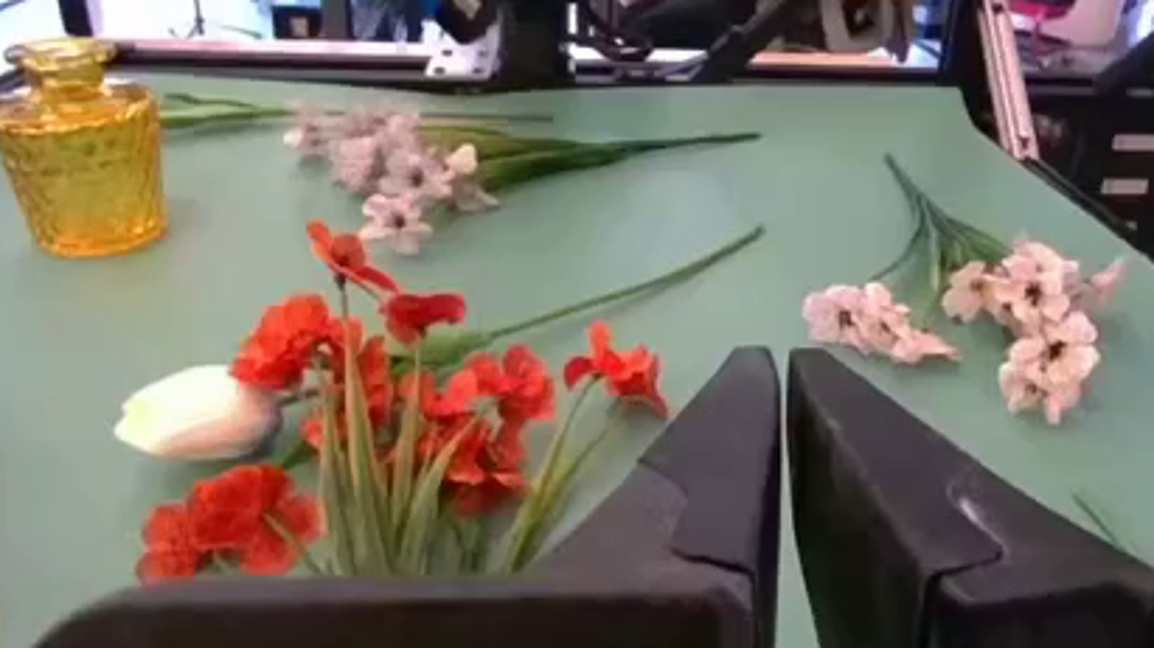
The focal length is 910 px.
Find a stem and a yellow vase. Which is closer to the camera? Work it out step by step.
Stem: pixel (734, 245), depth ≈ 51.1 cm
Yellow vase: pixel (74, 127), depth ≈ 43.1 cm
Depths: 43.1 < 51.1
Closer to the camera: yellow vase
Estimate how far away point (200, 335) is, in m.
0.399
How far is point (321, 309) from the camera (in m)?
0.311
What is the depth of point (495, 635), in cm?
3.5
